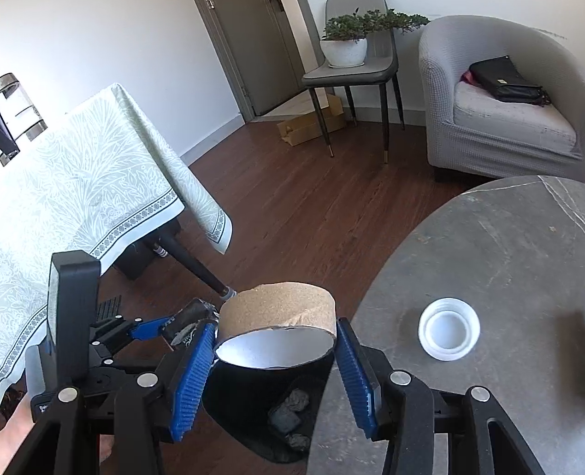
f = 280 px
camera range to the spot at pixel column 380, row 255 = 881 millimetres.
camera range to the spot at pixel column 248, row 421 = 509 millimetres.
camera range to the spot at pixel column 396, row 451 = 48 millimetres.
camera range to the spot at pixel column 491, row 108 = 692 millimetres.
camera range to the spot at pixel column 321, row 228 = 1043 millimetres.
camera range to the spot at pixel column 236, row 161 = 1705 millimetres.
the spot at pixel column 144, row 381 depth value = 68 millimetres.
